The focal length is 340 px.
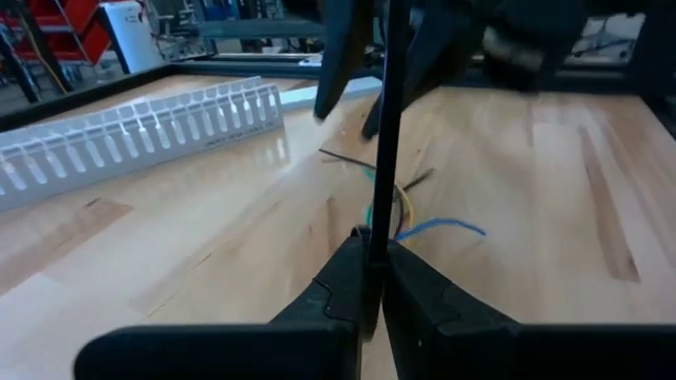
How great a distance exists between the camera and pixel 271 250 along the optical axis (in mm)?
215

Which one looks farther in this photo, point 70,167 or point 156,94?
point 156,94

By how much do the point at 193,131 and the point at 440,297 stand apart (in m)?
0.324

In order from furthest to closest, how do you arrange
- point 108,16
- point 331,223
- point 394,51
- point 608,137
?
point 108,16 > point 608,137 > point 331,223 > point 394,51

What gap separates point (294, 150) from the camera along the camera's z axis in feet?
1.089

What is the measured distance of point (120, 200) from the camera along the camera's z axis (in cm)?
28.0

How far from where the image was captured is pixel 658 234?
19.9cm

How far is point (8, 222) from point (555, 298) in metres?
0.379

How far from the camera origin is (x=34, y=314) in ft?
0.619

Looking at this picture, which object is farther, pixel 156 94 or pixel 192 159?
pixel 156 94

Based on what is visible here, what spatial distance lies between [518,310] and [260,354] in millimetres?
166

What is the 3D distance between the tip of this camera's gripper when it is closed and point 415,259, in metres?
0.024

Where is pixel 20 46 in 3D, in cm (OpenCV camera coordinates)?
(-263.3, -120.3, 278.7)

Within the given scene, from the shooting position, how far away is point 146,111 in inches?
13.45

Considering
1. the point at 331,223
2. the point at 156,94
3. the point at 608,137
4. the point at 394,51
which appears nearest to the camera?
the point at 394,51

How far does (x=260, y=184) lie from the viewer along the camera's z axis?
28.4cm

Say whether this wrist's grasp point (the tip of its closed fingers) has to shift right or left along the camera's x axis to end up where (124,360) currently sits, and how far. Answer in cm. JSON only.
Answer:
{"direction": "left", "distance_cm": 3.2}

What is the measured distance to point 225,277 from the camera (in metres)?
0.200

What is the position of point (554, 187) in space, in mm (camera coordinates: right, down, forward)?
(155, -4, 248)

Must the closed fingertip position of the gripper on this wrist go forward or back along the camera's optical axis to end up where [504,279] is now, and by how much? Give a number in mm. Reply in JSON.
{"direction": "forward", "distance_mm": 72}

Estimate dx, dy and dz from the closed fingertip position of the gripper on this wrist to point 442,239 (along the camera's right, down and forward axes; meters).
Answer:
(0.052, 0.009, 0.102)

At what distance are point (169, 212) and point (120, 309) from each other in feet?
0.293

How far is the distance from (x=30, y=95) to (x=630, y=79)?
3533 millimetres

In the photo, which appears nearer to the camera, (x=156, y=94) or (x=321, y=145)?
(x=321, y=145)

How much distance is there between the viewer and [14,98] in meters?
2.978

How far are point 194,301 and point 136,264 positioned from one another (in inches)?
2.28

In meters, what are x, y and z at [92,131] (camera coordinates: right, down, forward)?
(-0.211, -0.053, 0.287)
